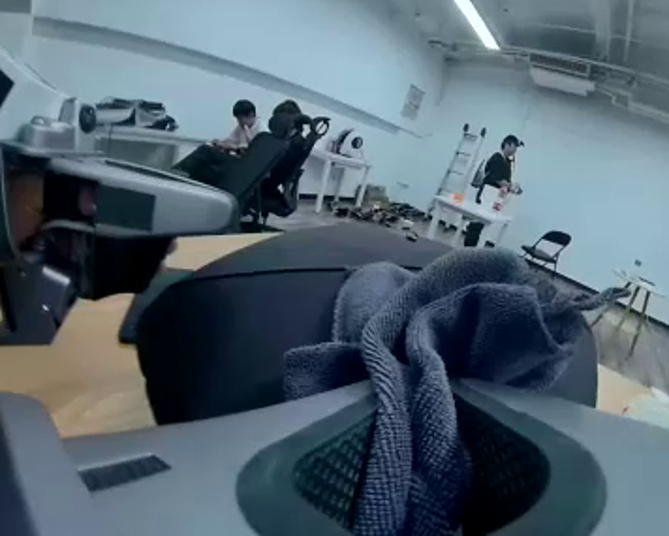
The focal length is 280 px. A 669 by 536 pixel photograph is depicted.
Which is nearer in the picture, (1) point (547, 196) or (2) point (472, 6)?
(2) point (472, 6)

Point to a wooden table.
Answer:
(51, 394)

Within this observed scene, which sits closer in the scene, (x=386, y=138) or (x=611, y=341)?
(x=611, y=341)

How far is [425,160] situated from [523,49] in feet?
8.60

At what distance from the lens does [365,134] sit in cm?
417.3

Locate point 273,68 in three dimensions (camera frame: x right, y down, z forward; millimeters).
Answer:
(-824, -2208, 2914)

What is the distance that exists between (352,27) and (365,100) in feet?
3.46

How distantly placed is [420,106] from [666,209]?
4.36 meters

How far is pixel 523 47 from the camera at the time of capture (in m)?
2.54

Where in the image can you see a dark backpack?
(218, 309)

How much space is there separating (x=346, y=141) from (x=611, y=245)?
414.2 centimetres

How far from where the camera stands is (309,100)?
3.41 meters

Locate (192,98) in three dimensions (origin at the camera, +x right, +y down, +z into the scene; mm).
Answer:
(-1556, -1651, 2682)

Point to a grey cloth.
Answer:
(444, 324)

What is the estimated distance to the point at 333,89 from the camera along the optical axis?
11.309 ft

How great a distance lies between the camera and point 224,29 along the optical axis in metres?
2.41

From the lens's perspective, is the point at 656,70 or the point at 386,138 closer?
the point at 656,70

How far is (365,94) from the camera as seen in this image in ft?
12.28

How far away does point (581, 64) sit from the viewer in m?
2.28

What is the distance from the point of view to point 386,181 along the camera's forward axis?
494.3 cm
